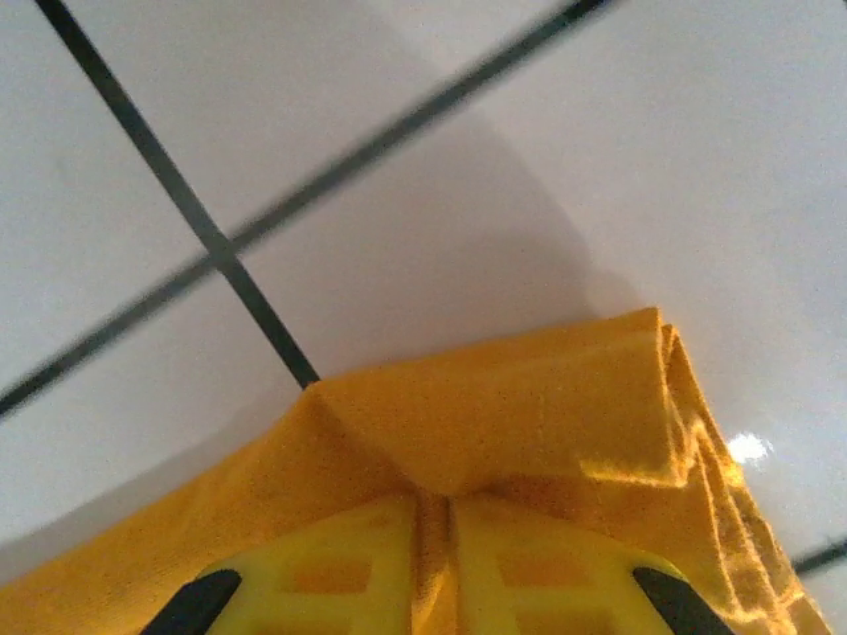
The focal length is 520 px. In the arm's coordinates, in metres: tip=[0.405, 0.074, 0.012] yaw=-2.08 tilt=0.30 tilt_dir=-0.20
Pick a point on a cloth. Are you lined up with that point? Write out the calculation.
Cloth: pixel (580, 422)
Going straight down, the gripper lands at: (434, 516)
Offset right in the image ≈ 0.023 m
Offset up in the image ≈ 0.021 m
Image right, in the arm's axes = (cos(yaw), sin(yaw)) = (cos(-2.08), sin(-2.08)) = (-0.487, -0.873)
Image up, in the arm's axes = (-sin(yaw), cos(yaw)) = (0.873, -0.487)
Move = offset right × image right + offset up × image up = 0.023 × (-0.487, -0.873) + 0.021 × (0.873, -0.487) = (0.007, -0.030) m
Goal = tip + move = (0.405, 0.074) + (0.007, -0.030) = (0.412, 0.044) m
Distance to move = √(0.007² + (-0.030)²) = 0.031 m
Lined up (within 0.02 m)? 0.031 ≥ 0.02, so no
